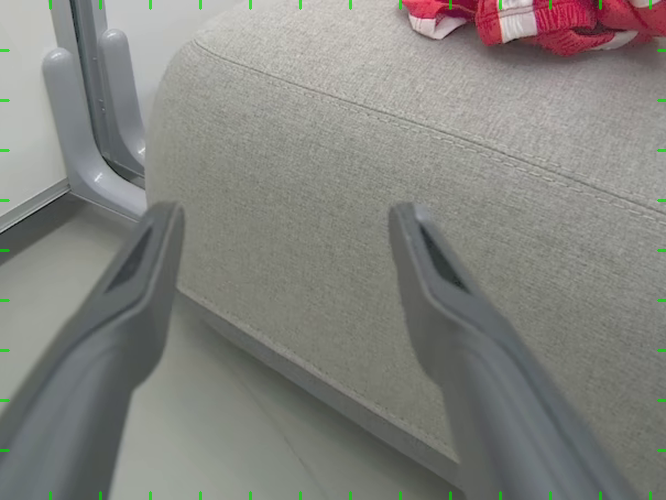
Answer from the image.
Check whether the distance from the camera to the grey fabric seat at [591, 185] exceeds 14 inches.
no
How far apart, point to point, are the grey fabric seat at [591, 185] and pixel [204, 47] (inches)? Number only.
10.8
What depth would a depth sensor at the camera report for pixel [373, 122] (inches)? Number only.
12.3
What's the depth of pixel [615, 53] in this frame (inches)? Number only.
12.7
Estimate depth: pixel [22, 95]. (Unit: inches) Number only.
21.3
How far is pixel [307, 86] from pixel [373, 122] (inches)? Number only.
2.1
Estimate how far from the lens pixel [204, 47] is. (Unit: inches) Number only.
14.9
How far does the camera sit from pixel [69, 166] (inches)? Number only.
25.2
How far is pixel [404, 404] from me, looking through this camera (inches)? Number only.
15.4
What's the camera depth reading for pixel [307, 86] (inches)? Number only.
13.1
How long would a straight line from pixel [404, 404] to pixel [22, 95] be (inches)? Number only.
19.4
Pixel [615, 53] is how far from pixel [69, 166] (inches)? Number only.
23.3
